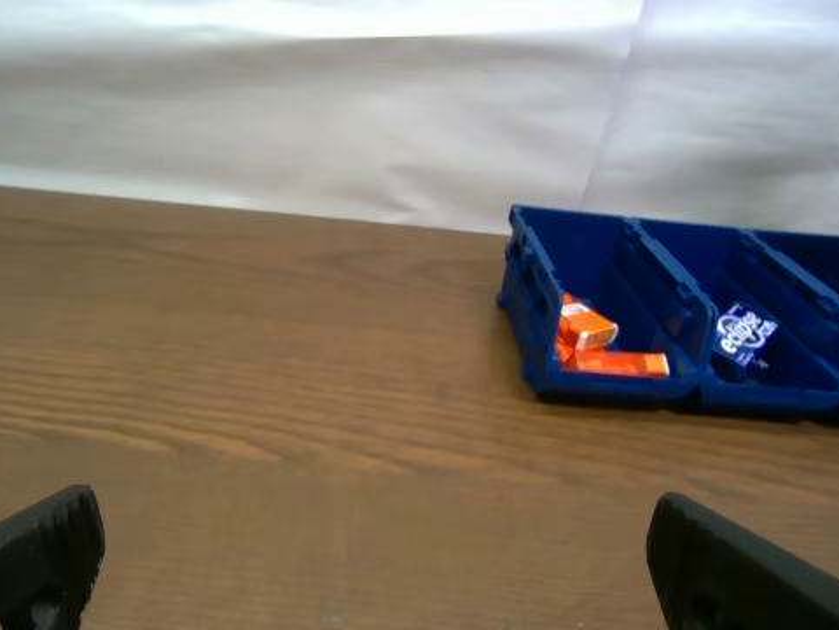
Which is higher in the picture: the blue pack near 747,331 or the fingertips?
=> The blue pack near 747,331
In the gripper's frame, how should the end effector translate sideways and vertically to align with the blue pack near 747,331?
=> Right by 24.6 cm; down by 10.8 cm
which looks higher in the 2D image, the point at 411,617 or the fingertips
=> The fingertips
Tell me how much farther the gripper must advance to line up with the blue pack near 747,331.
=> 28.7 cm
